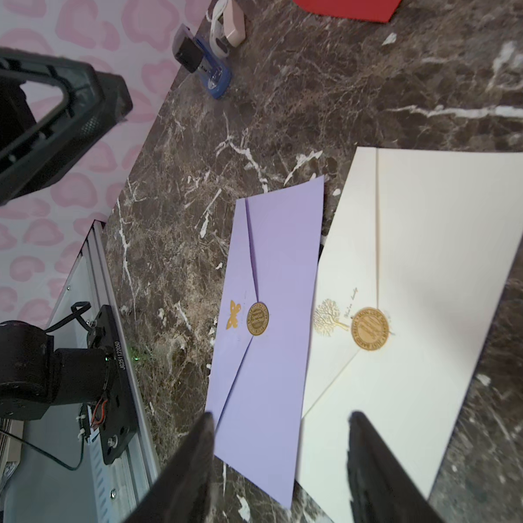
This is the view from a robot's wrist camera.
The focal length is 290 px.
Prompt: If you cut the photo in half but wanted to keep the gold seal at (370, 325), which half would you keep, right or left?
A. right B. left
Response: A

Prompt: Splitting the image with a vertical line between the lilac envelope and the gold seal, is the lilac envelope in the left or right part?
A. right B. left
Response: B

